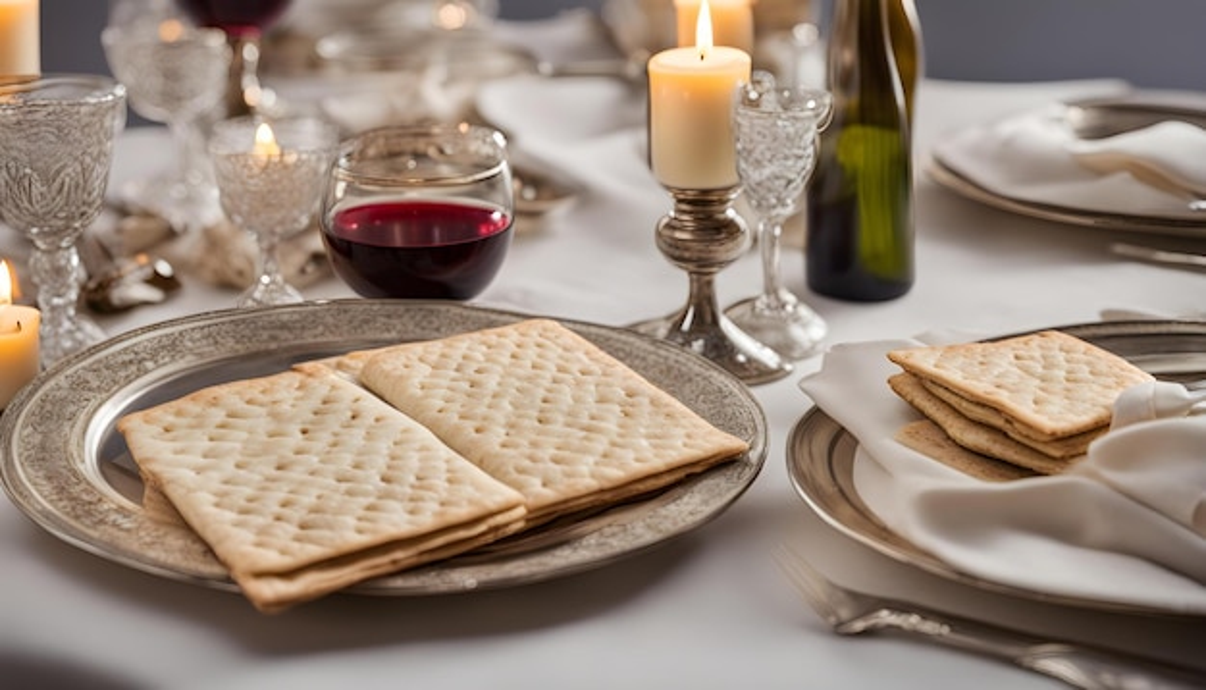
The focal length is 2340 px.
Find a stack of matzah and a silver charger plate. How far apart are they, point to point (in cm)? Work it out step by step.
Stack of matzah: at (413, 453), depth ≈ 99.5 cm
Silver charger plate: at (864, 527), depth ≈ 96.5 cm
Difference in the image plane ≈ 19.1 cm
Depth difference = 99.5 - 96.5 = 3.0 cm
Total distance = √(difference in the image plane² + depth difference²) = √(19.1² + 3.0²) = 19.3 cm
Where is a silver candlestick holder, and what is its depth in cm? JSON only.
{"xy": [702, 261], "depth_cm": 121.8}
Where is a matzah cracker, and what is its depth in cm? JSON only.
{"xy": [314, 482], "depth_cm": 96.7}
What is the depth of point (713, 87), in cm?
119.3
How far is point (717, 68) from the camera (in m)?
1.193
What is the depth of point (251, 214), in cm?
127.2
